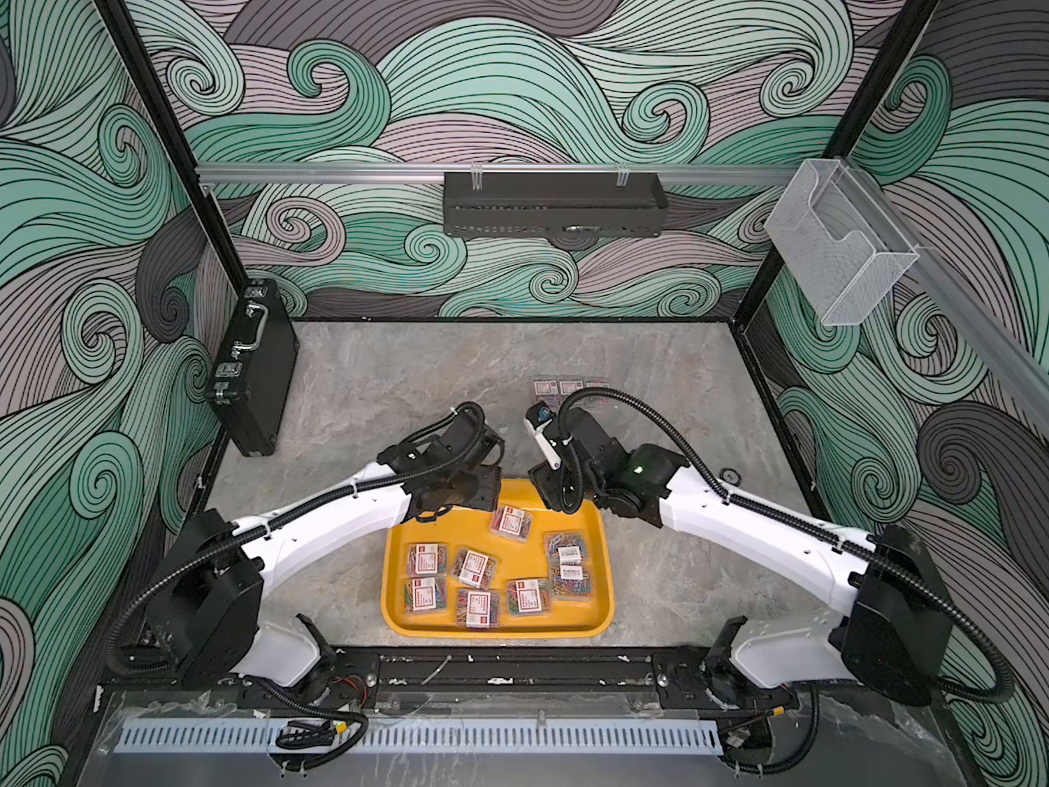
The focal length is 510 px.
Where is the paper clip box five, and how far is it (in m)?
(472, 567), 0.830 m
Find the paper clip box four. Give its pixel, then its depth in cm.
(425, 560), 84.0 cm
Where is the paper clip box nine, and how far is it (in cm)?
(562, 548), 85.5 cm
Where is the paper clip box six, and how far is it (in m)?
(421, 593), 0.807 m
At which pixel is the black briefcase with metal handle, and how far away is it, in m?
(249, 386), 0.866 m
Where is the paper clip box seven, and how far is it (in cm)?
(476, 609), 78.8 cm
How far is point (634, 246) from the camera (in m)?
1.127
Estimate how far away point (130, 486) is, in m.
0.827
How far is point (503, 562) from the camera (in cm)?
85.6
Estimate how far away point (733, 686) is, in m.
0.642
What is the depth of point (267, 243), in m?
1.115
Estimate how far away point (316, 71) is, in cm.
84.4
